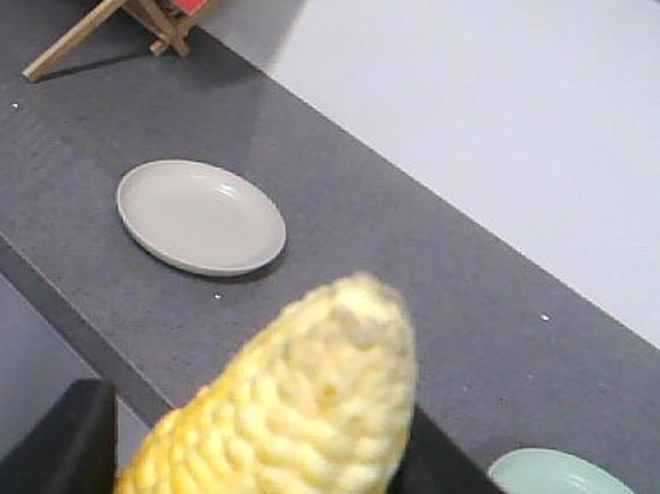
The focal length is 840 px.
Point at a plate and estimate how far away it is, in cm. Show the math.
Pixel: (199, 216)
Endpoints: (117, 190), (282, 245)
Apparent size = √((282 − 117)² + (245 − 190)²) = 174 px
Actual size ≈ 19.6 cm
Depth = focal length × actual size / apparent size = 840 × 19.6 / 174 = 94.6 cm
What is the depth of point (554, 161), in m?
1.087
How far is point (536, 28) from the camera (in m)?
1.054
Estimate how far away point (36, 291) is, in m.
0.854
